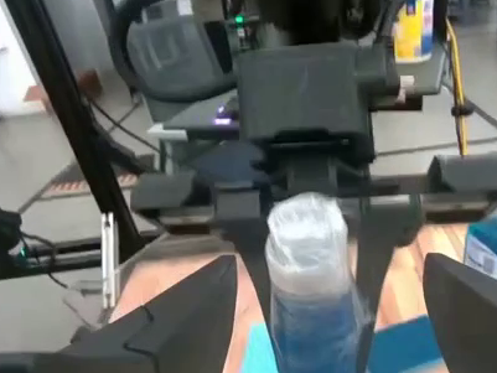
In the pointing direction, the distance still to close between the jaws and the bottle is 3 cm.
The distance from the fingertips to the white cap is 3 cm.
For a straight-on approach to the bottle, shift the end effector 0 cm left and 3 cm down.
